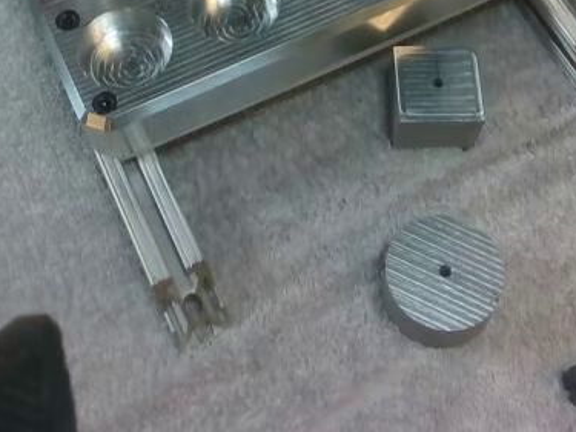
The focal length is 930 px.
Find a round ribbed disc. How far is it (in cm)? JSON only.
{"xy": [446, 269], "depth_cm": 38.6}
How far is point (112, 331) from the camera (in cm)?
40.1
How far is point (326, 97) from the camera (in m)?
0.46
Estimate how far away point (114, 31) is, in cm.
40.9
